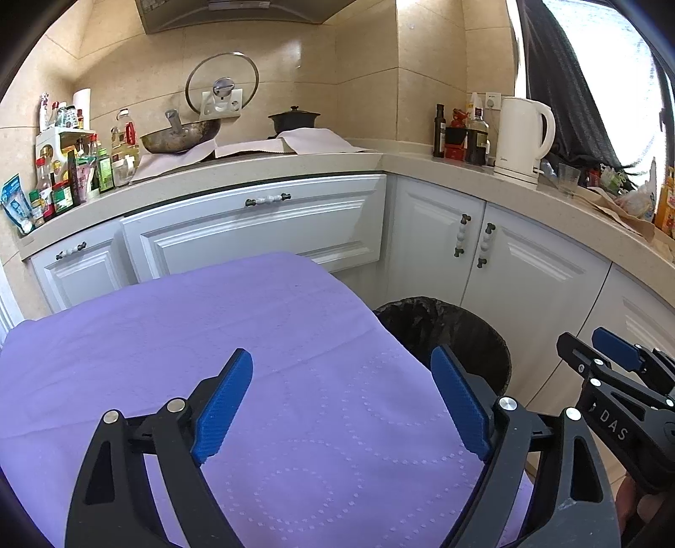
How far is the point at <352, 485> from me, looking through this camera? -> around 15.3 cm
Give the depth of the point at <408, 395> relative to the camera. -> around 22.6 cm
Which is the far one, the point at <193, 308> or the point at <532, 209>? -> the point at <532, 209>
For my depth test, please say which of the point at <293, 266> and the point at <224, 420> is the farther object. -> the point at <293, 266>
camera to the point at <246, 315> distance pls -> around 32.9 cm
Next, the distance between the point at <408, 395> and the point at <246, 315>. -> around 22.6 cm
